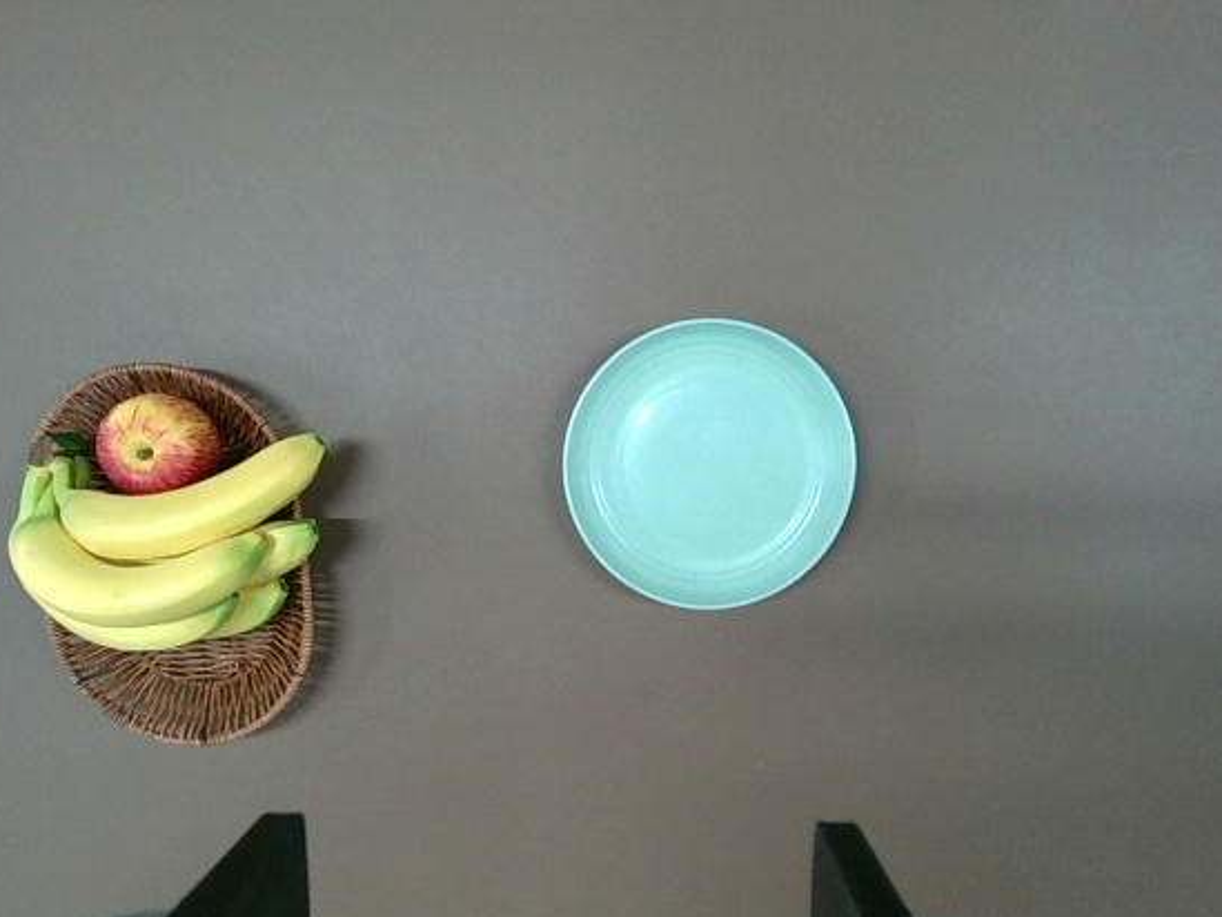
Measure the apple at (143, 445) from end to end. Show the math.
Real span ≈ 7.6 cm
Edges: (98, 461), (212, 423)
Span in pixels = √((212 − 98)² + (461 − 423)²) = 120 px
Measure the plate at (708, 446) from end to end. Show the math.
Real span ≈ 19.9 cm
Edges: (564, 464), (855, 464)
Span in pixels = 855 − 564 = 291 px
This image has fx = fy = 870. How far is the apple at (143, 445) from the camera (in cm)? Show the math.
Distance from the camera = focal length × real span ÷ span in pixels = 870 × 7.6 ÷ 120 = 55.1 cm
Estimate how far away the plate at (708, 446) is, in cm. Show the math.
Distance from the camera = focal length × real span ÷ span in pixels = 870 × 19.9 ÷ 291 = 59.5 cm
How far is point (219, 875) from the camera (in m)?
0.127
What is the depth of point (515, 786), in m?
0.666
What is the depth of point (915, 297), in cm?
58.5
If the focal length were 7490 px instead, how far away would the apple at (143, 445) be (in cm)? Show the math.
Distance from the camera = focal length × real span ÷ span in pixels = 7490 × 7.6 ÷ 120 = 474.4 cm
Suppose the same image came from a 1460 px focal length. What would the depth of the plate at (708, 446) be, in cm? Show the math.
Distance from the camera = focal length × real span ÷ span in pixels = 1460 × 19.9 ÷ 291 = 99.8 cm
